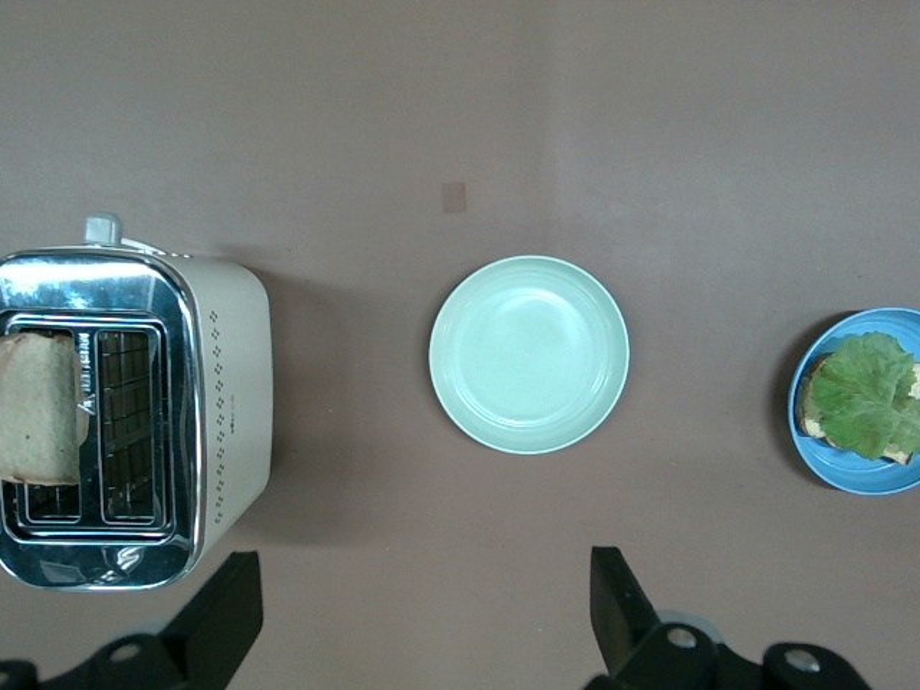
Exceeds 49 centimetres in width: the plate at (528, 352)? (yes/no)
No.
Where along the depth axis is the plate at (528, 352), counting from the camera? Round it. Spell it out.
Fifty-seven centimetres.
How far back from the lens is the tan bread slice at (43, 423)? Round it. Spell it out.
Thirty-eight centimetres.
